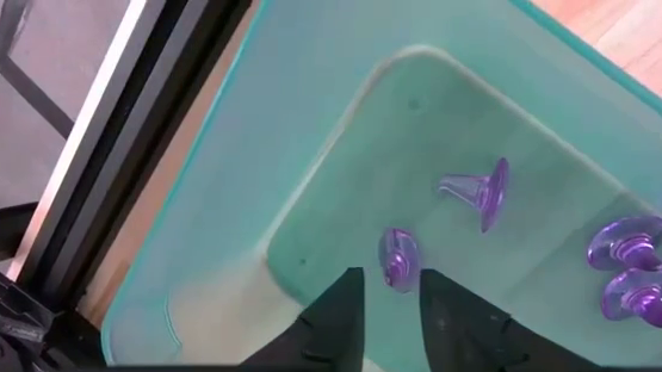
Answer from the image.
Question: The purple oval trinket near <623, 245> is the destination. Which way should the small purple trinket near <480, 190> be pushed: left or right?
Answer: Right.

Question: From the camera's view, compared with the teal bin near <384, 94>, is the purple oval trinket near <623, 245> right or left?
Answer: Right.

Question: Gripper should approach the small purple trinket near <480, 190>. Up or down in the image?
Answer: Up.

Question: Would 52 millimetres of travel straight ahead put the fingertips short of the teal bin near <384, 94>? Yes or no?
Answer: No.

